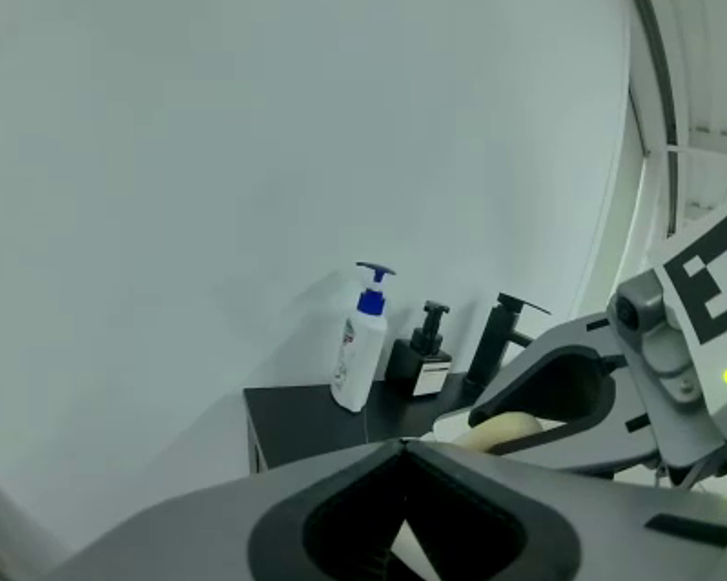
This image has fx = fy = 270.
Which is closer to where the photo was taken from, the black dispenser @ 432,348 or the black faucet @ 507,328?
The black dispenser.
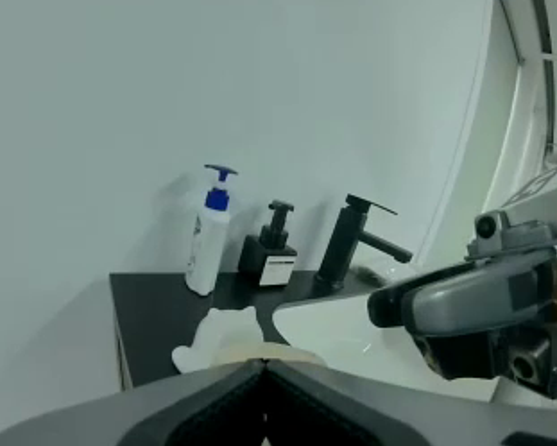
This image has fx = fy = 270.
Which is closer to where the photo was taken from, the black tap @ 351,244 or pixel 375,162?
The black tap @ 351,244.
